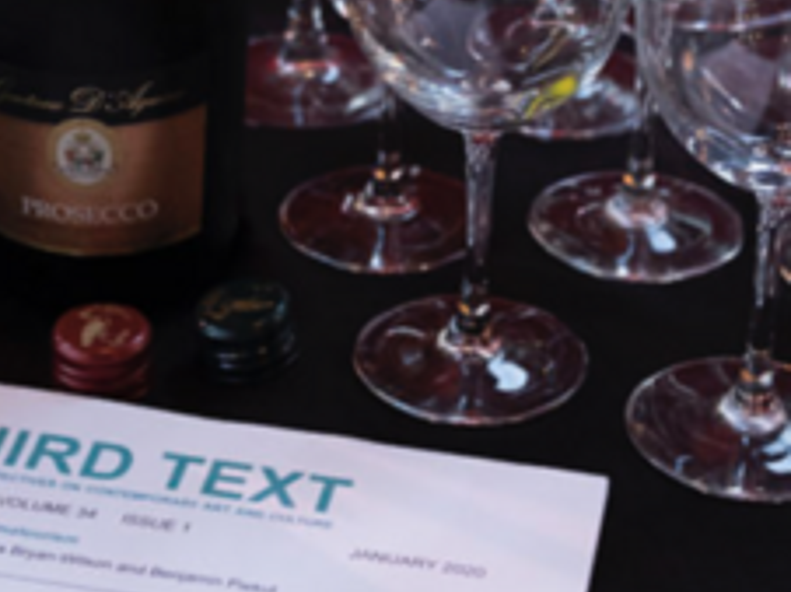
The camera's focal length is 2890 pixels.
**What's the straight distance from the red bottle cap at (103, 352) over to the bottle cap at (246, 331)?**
41 mm

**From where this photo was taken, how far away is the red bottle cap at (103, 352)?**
817 mm

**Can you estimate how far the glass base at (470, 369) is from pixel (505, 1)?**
118 mm

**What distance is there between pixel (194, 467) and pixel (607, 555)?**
114 mm

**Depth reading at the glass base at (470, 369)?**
835 mm

